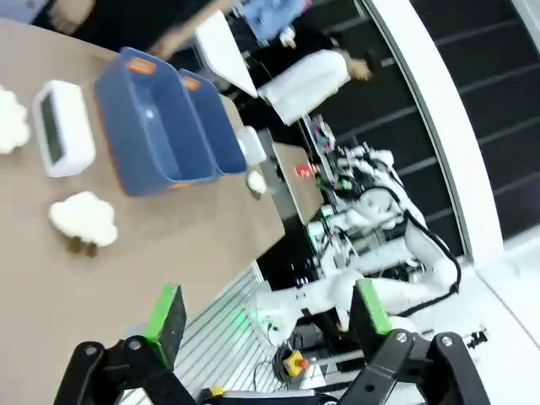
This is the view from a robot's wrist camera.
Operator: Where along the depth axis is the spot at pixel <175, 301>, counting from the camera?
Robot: 129mm
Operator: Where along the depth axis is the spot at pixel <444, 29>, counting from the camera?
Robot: 3222mm
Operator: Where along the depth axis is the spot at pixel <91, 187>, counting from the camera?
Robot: 429mm
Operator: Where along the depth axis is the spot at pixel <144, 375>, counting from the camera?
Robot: 82mm
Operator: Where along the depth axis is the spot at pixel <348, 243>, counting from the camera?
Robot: 2707mm
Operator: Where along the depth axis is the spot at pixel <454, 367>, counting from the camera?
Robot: 78mm
